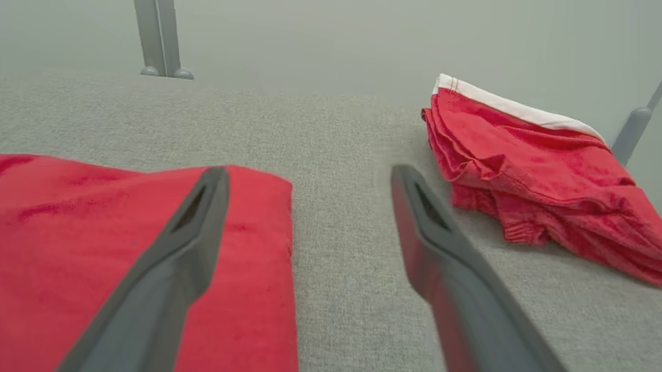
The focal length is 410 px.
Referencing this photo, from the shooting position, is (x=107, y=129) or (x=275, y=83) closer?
(x=107, y=129)

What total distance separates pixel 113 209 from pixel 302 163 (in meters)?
0.153

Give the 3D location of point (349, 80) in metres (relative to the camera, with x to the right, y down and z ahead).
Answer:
(0.036, -0.209, 0.805)

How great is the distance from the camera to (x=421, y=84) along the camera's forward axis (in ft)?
2.669

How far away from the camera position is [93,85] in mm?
416

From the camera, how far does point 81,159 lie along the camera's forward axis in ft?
0.990

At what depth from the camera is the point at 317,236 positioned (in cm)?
27.5

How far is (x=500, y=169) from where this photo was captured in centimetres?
26.2

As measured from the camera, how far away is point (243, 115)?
0.391 meters

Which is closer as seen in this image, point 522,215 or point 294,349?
point 294,349

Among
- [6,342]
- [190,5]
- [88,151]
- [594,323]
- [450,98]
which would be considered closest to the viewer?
[6,342]

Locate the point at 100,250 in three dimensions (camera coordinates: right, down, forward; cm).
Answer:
(-11.7, 3.3, 20.2)

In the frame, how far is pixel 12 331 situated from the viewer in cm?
16.5

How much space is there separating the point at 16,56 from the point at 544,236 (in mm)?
955

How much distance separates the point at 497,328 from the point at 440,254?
0.017m

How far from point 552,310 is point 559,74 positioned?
698 mm

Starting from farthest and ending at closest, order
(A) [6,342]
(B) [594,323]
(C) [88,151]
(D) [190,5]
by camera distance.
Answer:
(D) [190,5] > (C) [88,151] > (B) [594,323] > (A) [6,342]

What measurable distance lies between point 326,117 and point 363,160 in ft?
0.275

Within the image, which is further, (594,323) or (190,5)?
(190,5)

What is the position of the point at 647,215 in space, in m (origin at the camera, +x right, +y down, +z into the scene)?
(0.199, 0.018, 0.274)

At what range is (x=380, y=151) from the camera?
0.364 meters

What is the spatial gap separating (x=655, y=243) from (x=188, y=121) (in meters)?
0.357

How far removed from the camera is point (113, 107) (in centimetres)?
37.4
